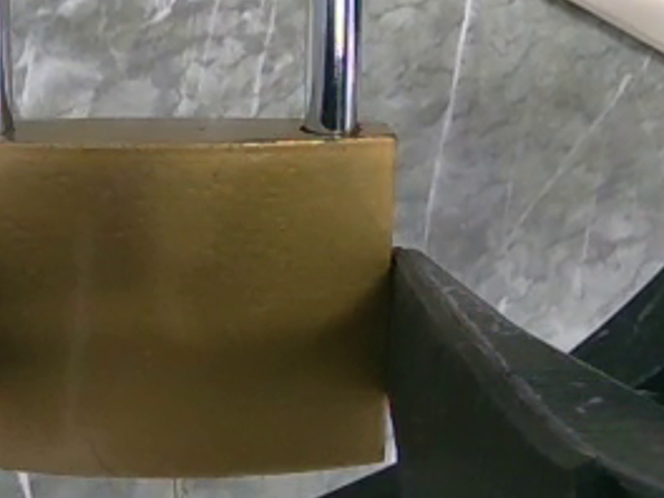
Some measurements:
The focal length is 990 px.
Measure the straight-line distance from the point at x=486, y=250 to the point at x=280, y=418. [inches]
8.6 inches.
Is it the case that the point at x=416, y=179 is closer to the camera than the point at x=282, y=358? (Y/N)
N.
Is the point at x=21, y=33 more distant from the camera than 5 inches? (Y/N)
Y.
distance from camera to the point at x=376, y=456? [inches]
5.9 inches.
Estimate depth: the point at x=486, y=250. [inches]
13.9 inches.
